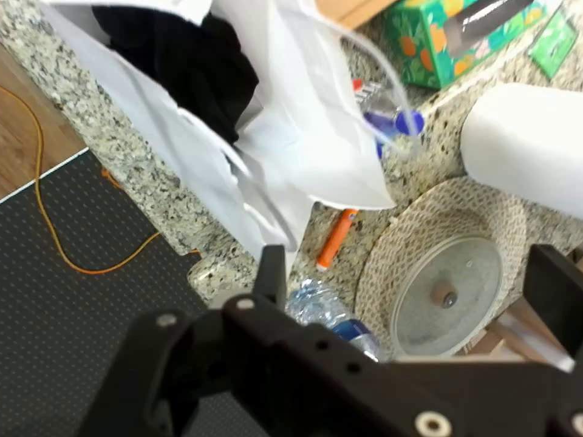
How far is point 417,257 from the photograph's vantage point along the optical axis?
70.0 centimetres

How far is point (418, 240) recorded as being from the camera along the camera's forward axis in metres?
0.688

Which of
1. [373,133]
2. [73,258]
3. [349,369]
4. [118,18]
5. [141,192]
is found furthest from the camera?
[73,258]

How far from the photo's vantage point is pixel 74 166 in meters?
1.361

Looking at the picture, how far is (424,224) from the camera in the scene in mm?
681

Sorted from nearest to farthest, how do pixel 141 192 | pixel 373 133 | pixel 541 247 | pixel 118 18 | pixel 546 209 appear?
pixel 541 247, pixel 373 133, pixel 118 18, pixel 141 192, pixel 546 209

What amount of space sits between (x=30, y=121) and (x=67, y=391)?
918mm

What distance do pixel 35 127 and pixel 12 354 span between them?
72.9 cm

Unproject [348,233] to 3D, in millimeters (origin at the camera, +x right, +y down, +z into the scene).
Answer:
(81, 22, 630)

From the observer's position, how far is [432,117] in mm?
617

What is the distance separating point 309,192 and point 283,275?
0.201 metres

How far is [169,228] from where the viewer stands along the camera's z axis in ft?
2.100

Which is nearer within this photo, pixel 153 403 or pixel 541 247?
pixel 153 403

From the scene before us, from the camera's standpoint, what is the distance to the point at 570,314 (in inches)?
4.95

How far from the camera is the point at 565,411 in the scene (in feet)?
0.228

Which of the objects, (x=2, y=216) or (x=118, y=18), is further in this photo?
(x=2, y=216)

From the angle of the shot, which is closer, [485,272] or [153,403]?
[153,403]

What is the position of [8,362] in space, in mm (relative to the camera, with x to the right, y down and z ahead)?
(-889, 456, 1481)

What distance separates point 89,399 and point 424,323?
1371 mm

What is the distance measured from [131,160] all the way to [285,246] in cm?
34.1

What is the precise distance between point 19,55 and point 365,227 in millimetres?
460

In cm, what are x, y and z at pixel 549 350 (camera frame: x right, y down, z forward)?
(80.5, 41.3, 133.2)

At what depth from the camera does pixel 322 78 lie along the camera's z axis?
328 millimetres
